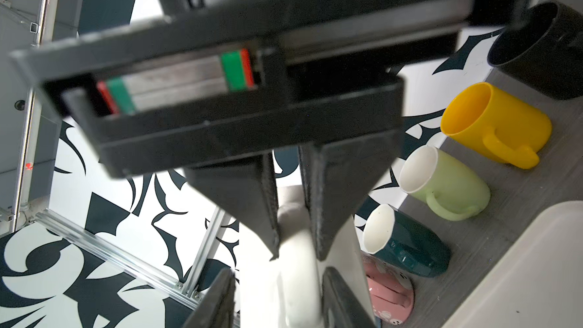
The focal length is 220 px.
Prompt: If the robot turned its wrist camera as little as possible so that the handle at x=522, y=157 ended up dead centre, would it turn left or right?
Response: Right.

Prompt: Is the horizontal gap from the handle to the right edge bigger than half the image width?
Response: No.

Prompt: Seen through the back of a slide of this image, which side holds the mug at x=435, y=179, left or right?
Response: Left.

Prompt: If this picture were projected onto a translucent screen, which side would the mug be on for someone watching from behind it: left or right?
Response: Left.

